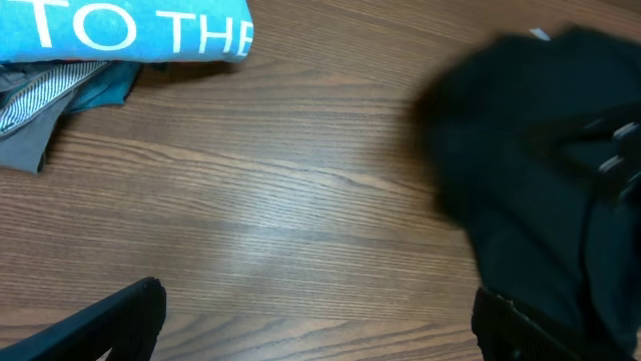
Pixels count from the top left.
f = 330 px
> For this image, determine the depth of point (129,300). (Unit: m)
It's about 0.079 m away.
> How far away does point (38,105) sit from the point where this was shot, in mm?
257 mm.
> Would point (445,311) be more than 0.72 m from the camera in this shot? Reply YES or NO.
NO.
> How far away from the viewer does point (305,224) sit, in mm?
About 356 mm from the camera.
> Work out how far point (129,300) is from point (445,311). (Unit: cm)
About 38.5 cm, straight-line.
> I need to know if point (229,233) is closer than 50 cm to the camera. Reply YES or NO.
YES.
